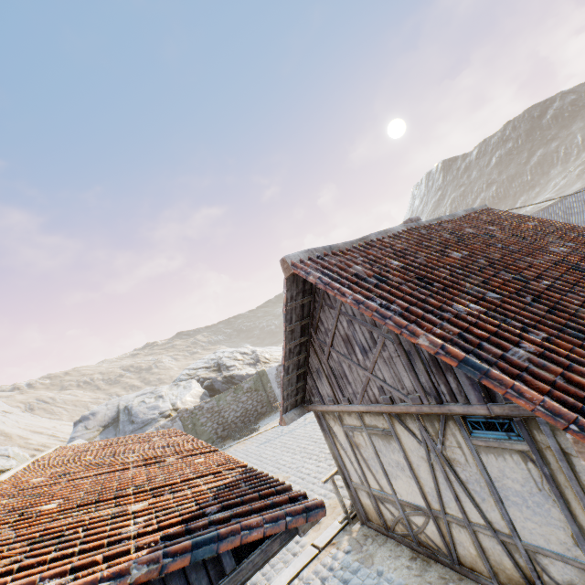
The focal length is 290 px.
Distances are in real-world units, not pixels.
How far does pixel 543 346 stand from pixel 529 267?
2.58 meters

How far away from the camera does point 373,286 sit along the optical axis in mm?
4305

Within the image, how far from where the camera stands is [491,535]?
14.0 feet

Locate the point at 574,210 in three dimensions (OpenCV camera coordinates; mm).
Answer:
(23710, -6879, 24594)

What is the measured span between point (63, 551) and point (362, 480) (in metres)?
5.69

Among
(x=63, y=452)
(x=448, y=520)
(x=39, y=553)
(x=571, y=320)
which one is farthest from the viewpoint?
(x=63, y=452)

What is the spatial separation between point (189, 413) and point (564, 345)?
2120 centimetres

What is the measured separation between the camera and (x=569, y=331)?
3.41 metres

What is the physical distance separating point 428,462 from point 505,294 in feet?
9.72

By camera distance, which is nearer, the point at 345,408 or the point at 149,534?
the point at 149,534

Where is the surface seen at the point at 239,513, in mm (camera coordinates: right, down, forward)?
(-560, 2311, 3062)

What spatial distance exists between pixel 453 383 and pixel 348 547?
17.5 feet

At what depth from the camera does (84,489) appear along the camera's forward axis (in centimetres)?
469

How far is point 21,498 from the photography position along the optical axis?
15.2 feet

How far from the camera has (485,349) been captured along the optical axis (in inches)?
122

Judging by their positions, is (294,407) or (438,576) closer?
(438,576)

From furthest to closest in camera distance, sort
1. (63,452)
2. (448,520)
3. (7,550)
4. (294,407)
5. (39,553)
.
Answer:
1. (63,452)
2. (294,407)
3. (448,520)
4. (7,550)
5. (39,553)

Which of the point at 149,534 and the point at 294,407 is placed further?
the point at 294,407

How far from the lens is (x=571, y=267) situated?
508 cm

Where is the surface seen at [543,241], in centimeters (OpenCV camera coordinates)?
(542, -110, 632)

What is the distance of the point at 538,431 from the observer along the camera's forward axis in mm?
3400

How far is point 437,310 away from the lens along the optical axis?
3795 millimetres

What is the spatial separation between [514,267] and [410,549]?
5.78 metres
